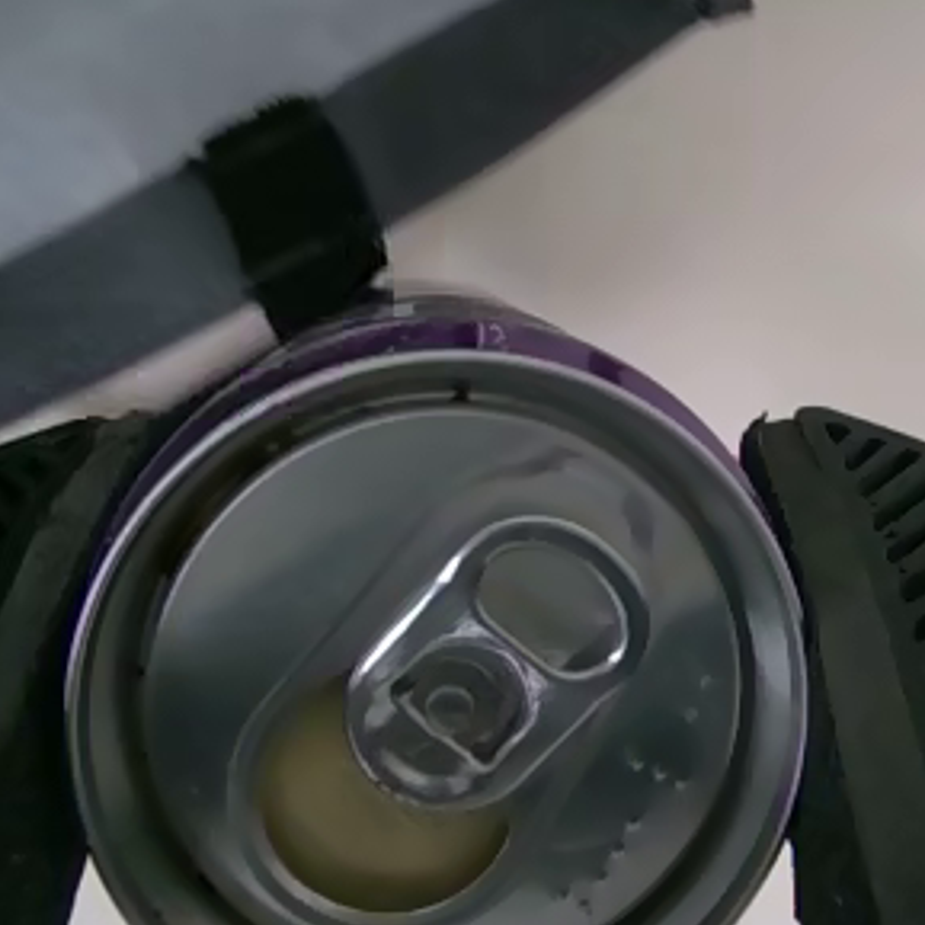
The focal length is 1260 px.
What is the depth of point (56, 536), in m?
0.098
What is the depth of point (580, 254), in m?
0.381
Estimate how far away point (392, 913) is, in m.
0.094
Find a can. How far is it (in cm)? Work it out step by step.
Pixel: (436, 689)
Endpoints: (105, 556), (783, 834)
Apparent span = √((783 − 105)² + (834 − 556)²) = 733 px
Actual span ≈ 5.5 cm
Depth = focal length × actual span ÷ apparent span = 1260 × 5.5 ÷ 733 = 9.5 cm
